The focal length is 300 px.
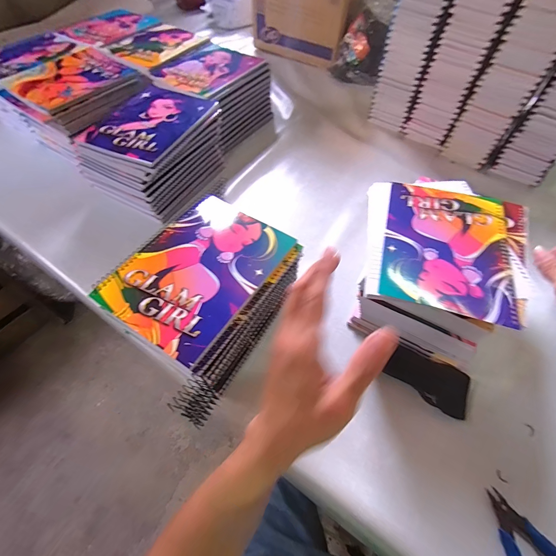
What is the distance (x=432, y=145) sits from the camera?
2.204 ft

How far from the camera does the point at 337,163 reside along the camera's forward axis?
0.638 meters

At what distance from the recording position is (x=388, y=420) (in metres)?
0.366

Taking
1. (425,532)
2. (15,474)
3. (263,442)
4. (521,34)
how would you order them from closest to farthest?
(263,442), (425,532), (521,34), (15,474)

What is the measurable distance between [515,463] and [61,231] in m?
0.734

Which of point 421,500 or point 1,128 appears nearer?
point 421,500

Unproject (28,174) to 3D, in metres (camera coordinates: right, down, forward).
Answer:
(-0.474, -0.196, 0.572)

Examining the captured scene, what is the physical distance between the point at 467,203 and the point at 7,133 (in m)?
0.913

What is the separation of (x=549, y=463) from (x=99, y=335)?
4.438 ft

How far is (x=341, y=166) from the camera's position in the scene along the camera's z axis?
637 millimetres

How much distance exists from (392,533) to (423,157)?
2.217 ft

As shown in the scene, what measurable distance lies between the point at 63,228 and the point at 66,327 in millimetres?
876

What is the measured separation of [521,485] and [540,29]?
0.638m

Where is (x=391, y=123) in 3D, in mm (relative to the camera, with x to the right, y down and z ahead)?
(266, -364, 706)

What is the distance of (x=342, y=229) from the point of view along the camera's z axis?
0.547 metres

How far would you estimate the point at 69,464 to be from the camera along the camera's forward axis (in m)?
0.997

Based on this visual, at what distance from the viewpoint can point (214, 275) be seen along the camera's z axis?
1.118ft

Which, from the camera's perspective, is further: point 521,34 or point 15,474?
point 15,474

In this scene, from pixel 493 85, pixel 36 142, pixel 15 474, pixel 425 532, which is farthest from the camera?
pixel 15 474

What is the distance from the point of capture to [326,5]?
2.453ft

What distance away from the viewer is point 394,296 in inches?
12.79

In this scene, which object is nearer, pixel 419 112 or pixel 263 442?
pixel 263 442

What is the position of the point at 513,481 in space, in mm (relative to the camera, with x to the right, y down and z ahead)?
(261, 225, 333)
